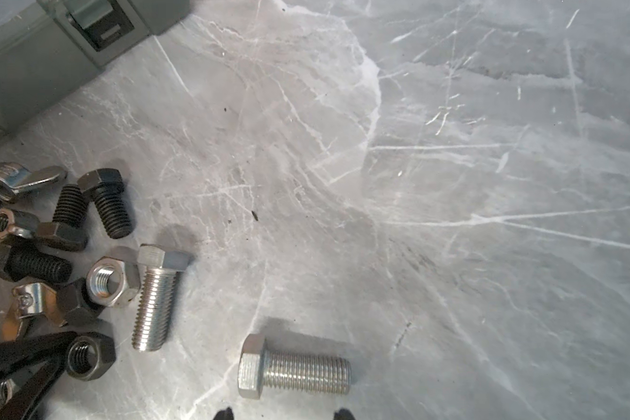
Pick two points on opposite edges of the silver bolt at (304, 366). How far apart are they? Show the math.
Real size ≈ 4.9 cm
Edges: (238, 366), (349, 366)
Size in the image = 349 − 238 = 111 px
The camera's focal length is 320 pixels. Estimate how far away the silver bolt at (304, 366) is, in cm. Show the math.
Distance from the camera = focal length × real size ÷ size in the image = 320 × 4.9 ÷ 111 = 14.1 cm
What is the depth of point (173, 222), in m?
0.18
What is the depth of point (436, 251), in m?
0.15
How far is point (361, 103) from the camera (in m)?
0.17
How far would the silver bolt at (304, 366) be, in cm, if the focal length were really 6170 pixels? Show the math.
Distance from the camera = focal length × real size ÷ size in the image = 6170 × 4.9 ÷ 111 = 272.4 cm
